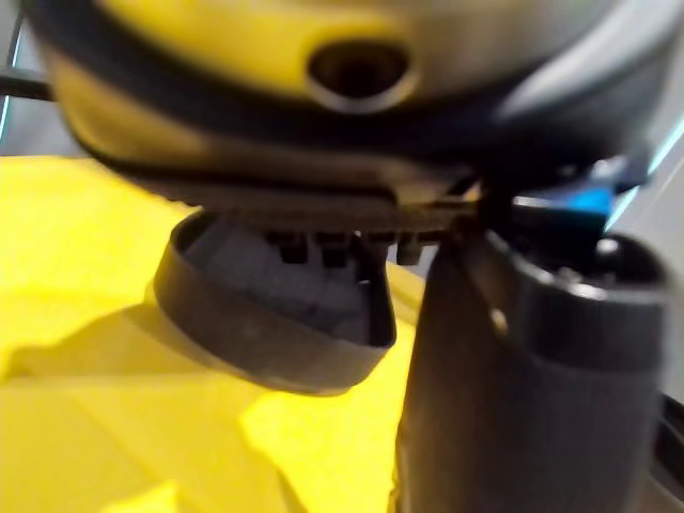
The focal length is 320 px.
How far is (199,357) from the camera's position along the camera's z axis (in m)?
0.154

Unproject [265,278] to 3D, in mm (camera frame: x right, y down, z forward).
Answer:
(-52, 2, 180)

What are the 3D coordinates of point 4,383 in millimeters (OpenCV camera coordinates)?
(-117, 36, 104)

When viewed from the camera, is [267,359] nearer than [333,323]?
Yes

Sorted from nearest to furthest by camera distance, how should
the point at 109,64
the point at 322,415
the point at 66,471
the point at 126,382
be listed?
the point at 109,64, the point at 66,471, the point at 126,382, the point at 322,415

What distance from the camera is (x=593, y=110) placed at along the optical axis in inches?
1.85

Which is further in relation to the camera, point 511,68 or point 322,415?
point 322,415

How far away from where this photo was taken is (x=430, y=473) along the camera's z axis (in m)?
0.066

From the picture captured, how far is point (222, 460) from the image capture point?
0.122 meters

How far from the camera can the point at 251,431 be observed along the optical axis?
0.138m

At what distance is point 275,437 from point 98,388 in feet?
0.232

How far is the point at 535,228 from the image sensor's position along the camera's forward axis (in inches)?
2.02

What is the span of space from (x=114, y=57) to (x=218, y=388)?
0.442 feet

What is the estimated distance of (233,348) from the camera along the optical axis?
15.1cm

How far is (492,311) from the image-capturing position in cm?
5.0

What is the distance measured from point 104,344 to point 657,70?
18.4 cm

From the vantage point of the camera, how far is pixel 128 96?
0.044m

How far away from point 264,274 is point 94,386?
0.288ft

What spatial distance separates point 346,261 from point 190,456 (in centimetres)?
11.8

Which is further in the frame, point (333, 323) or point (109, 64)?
point (333, 323)

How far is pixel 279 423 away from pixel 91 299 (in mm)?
104

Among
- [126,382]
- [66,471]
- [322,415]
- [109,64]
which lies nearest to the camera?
[109,64]

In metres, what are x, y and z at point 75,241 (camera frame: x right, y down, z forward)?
(-0.151, -0.019, 0.171)
